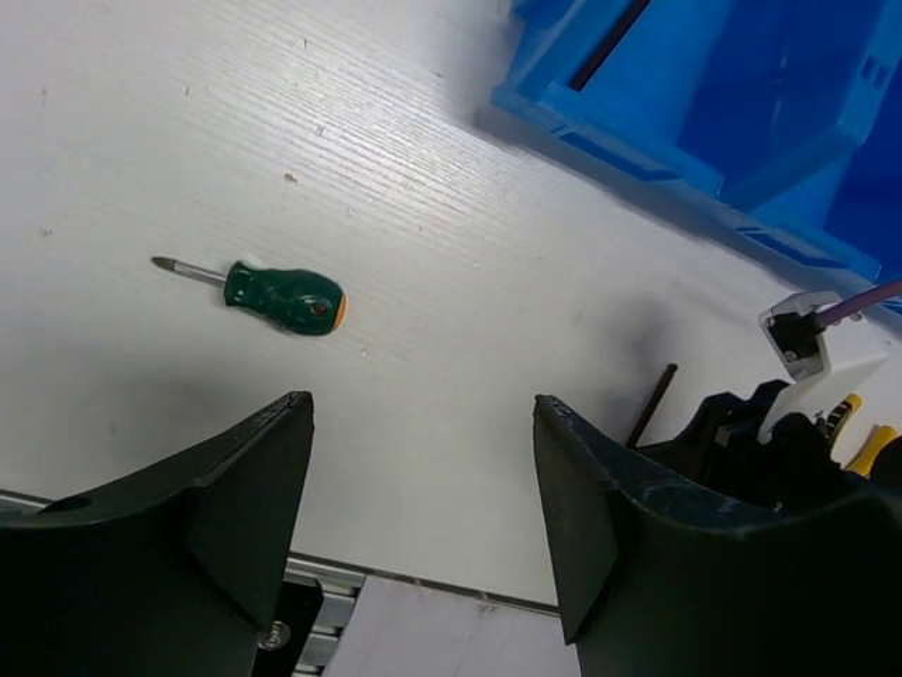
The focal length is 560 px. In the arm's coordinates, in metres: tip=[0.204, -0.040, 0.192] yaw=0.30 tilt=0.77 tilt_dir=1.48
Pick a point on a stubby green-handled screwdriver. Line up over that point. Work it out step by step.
Stubby green-handled screwdriver: at (302, 302)
Spot straight below the gripper: (331, 326)
Gap right in the picture ≈ -0.014 m
Gap up in the picture ≈ 0.014 m
Picture right, in the arm's axes = (cos(yaw), sin(yaw)) = (cos(0.30), sin(0.30)) = (0.955, 0.296)
Picture up, in the arm's axes = (-sin(yaw), cos(yaw)) = (-0.296, 0.955)
Move = gap right × picture right + gap up × picture up = -0.014 × (0.955, 0.296) + 0.014 × (-0.296, 0.955) = (-0.018, 0.009) m
Goal = tip + move = (0.204, -0.040) + (-0.018, 0.009) = (0.186, -0.031) m
Length of the move = √((-0.018)² + 0.009²) = 0.02012 m
Lined up already (within 0.02 m)? 0.02012 ≥ 0.02, so no
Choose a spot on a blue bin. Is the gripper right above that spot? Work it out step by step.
Blue bin: at (725, 99)
Spot straight below the gripper: (331, 326)
Gap right in the picture ≈ 0.243 m
Gap up in the picture ≈ 0.130 m
Picture right, in the arm's axes = (cos(yaw), sin(yaw)) = (cos(0.30), sin(0.30)) = (0.955, 0.296)
Picture up, in the arm's axes = (-sin(yaw), cos(yaw)) = (-0.296, 0.955)
Move = gap right × picture right + gap up × picture up = 0.243 × (0.955, 0.296) + 0.130 × (-0.296, 0.955) = (0.194, 0.196) m
Goal = tip + move = (0.204, -0.040) + (0.194, 0.196) = (0.398, 0.156) m
Length of the move = √(0.194² + 0.196²) = 0.276 m
Lined up (within 0.02 m)? 0.276 ≥ 0.02, so no
